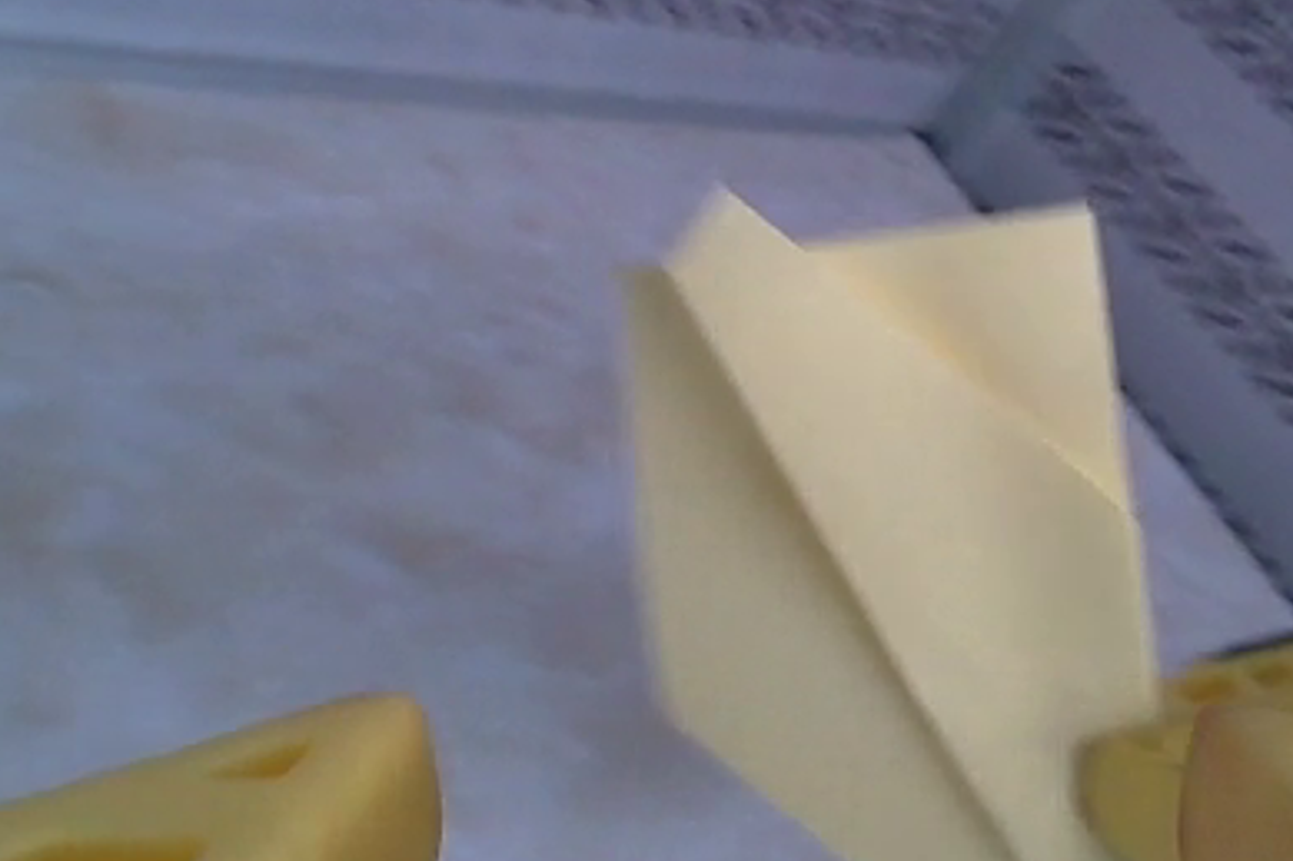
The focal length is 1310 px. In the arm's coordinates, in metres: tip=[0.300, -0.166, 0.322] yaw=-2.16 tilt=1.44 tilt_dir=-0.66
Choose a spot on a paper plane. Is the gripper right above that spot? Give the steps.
Paper plane: at (889, 543)
Spot straight below the gripper: below the image
Error right in the image ≈ 0.061 m
Error up in the image ≈ 0.117 m
Image right, in the arm's axes = (cos(yaw), sin(yaw)) = (cos(-2.16), sin(-2.16)) = (-0.556, -0.831)
Image up, in the arm's axes = (-sin(yaw), cos(yaw)) = (0.831, -0.556)
Move = error right × image right + error up × image up = 0.061 × (-0.556, -0.831) + 0.117 × (0.831, -0.556) = (0.063, -0.116) m
New position = tip + move = (0.300, -0.166) + (0.063, -0.116) = (0.363, -0.282) m
Length of the move = √(0.063² + (-0.116)²) = 0.132 m
Lined up (within 0.02 m)? 0.132 ≥ 0.02, so no
